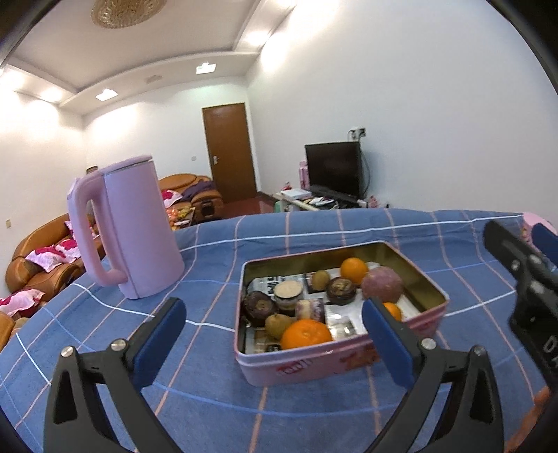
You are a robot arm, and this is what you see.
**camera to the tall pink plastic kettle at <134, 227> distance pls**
26.6 centimeters

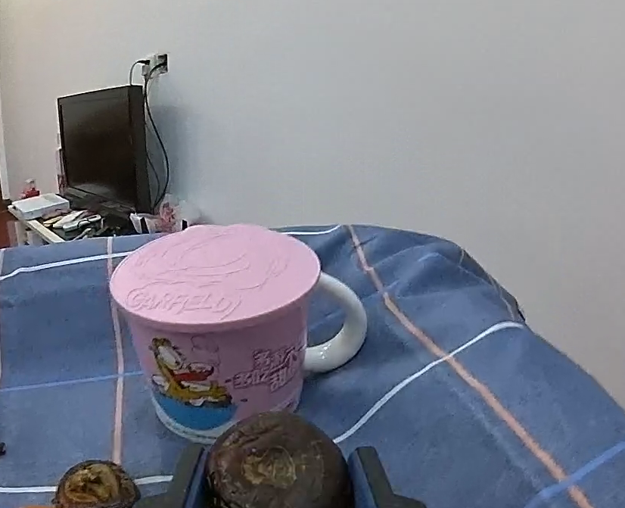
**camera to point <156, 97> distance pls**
157.0 centimeters

